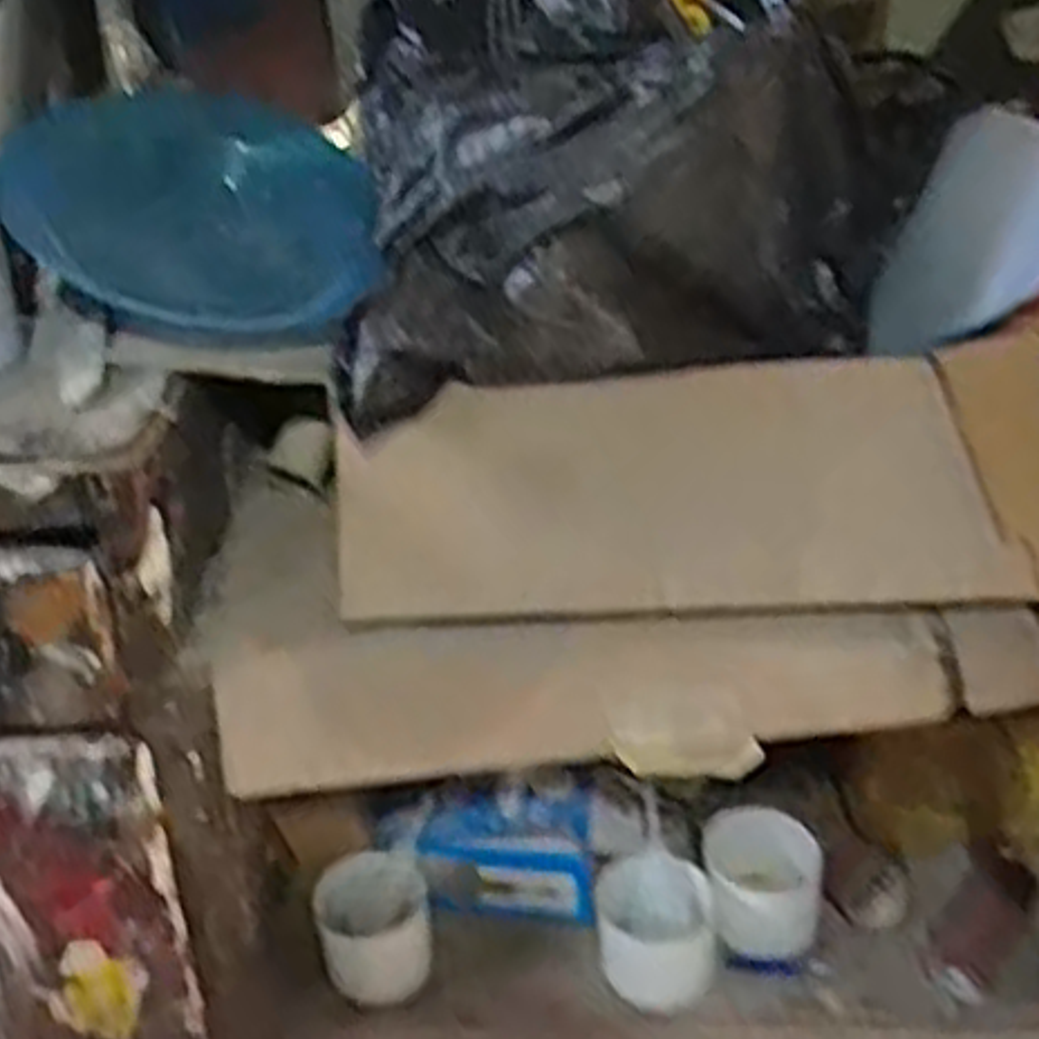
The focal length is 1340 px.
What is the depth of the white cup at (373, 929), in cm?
77.4
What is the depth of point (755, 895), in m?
0.743
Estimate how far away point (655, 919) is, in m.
0.747
